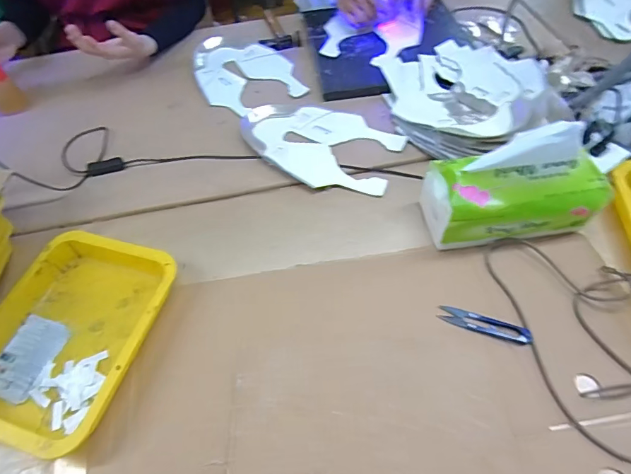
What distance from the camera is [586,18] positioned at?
2.961 feet

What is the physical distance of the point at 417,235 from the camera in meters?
0.605

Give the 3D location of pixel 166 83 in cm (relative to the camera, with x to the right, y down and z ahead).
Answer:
(-29.9, -30.8, 80.9)

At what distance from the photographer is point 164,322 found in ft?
1.691

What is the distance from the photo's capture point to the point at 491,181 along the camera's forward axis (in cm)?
51.3

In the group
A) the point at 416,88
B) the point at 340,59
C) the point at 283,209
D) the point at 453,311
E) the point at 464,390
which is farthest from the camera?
the point at 340,59

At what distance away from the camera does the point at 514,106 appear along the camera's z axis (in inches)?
25.57

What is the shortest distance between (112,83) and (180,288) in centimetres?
54.0

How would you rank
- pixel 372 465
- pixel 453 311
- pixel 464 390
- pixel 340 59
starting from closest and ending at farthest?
pixel 372 465
pixel 464 390
pixel 453 311
pixel 340 59

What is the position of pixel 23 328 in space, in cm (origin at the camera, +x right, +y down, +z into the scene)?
(-37.9, 11.9, 51.1)

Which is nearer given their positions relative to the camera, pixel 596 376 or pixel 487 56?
pixel 596 376

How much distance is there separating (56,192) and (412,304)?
554 mm

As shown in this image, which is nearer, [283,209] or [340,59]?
[283,209]

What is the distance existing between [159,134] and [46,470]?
528 millimetres

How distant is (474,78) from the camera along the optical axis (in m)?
0.722

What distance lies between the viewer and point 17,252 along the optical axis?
59.4 cm

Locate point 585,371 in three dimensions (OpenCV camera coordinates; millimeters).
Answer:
(296, 148, 479)

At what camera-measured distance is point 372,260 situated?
563mm

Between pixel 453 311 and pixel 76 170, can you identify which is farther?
pixel 76 170

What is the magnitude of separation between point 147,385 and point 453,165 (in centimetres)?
45.5

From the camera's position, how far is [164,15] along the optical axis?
89.1cm

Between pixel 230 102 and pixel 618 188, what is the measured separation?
24.34 inches

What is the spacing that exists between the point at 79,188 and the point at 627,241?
2.600 ft
